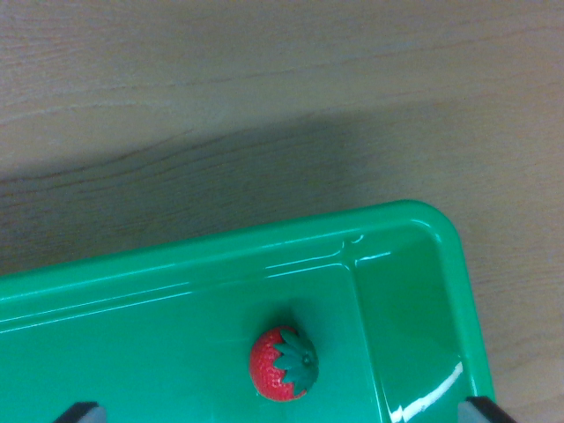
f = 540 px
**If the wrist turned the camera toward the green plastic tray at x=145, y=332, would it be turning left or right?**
left

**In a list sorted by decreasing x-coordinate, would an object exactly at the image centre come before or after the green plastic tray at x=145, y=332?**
before

